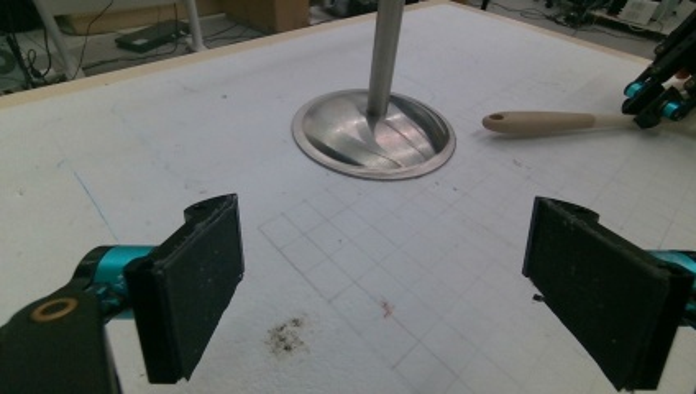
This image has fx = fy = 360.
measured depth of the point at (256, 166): 281 millimeters
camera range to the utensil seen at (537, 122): 330 millimeters
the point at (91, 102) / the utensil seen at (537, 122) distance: 421 millimeters
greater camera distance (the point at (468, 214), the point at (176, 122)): the point at (176, 122)
